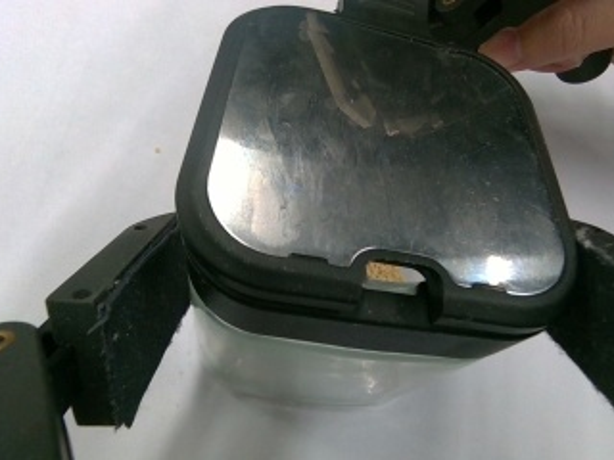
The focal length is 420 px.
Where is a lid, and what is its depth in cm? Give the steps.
Location: (367, 158)
Opposite edges: (192, 137), (562, 206)
Apparent span = √((562 − 192)² + (206 − 137)²) = 376 px
Real span ≈ 7.0 cm
Depth = focal length × real span ÷ apparent span = 420 × 7.0 ÷ 376 = 7.8 cm
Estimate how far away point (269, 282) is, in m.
0.06
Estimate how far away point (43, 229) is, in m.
0.15
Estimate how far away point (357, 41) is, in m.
0.09
